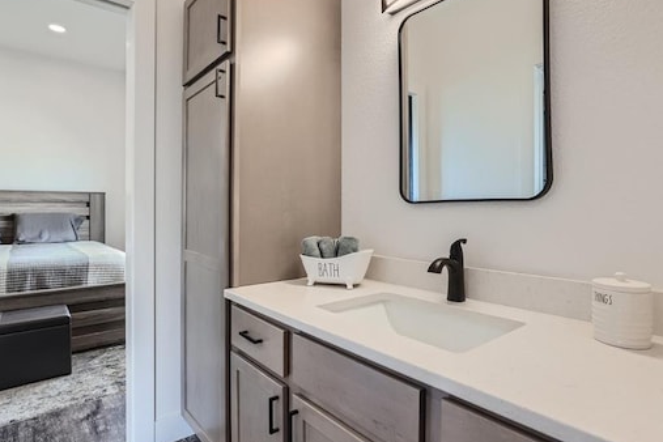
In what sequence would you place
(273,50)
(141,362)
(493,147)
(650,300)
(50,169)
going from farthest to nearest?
(50,169) → (141,362) → (273,50) → (493,147) → (650,300)

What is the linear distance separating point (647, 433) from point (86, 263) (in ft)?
10.8

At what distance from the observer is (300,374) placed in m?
1.00

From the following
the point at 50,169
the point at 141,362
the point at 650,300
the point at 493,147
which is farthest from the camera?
the point at 50,169

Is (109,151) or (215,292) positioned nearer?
(215,292)

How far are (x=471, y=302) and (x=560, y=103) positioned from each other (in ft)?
2.06

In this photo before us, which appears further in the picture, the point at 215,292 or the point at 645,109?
the point at 215,292

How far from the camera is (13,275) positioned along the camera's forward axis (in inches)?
96.5

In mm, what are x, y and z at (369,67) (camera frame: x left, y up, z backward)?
(-158, 658, -1557)

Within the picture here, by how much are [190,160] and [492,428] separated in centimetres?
153

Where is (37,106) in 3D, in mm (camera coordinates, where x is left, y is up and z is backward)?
(3431, 1333, -4030)

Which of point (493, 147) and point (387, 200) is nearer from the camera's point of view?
point (493, 147)

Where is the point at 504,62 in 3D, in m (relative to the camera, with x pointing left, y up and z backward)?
(-0.53, 0.49, -1.15)

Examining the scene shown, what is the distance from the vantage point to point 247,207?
4.44ft

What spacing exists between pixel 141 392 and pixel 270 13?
1.78m

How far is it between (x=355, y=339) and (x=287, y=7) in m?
1.32

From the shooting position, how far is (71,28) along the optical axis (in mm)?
3423

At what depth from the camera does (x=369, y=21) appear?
155 centimetres

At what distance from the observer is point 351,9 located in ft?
5.36

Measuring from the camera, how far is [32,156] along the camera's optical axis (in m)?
4.01

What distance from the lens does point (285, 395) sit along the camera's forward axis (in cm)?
105

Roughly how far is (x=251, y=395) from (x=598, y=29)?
4.76ft

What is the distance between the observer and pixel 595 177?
0.98m
